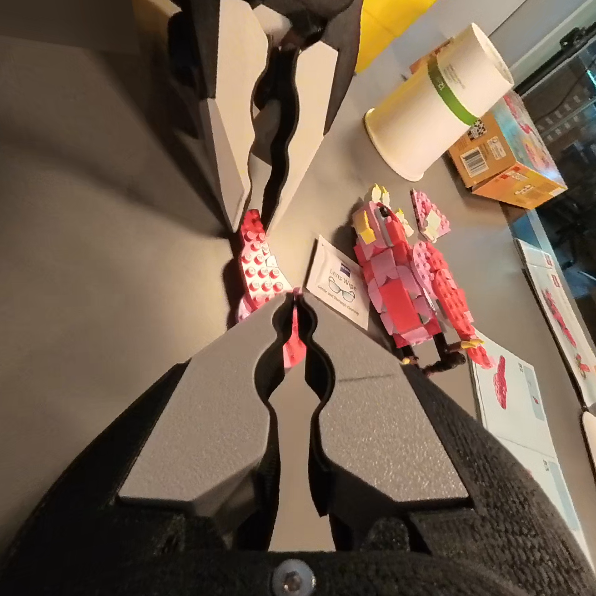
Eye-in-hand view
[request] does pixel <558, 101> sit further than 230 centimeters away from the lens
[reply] Yes
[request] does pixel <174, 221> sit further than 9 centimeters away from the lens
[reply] Yes
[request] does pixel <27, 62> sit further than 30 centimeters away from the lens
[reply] No
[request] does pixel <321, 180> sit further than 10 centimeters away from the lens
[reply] Yes
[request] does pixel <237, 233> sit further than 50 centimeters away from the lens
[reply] No
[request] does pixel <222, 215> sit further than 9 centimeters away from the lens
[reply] Yes
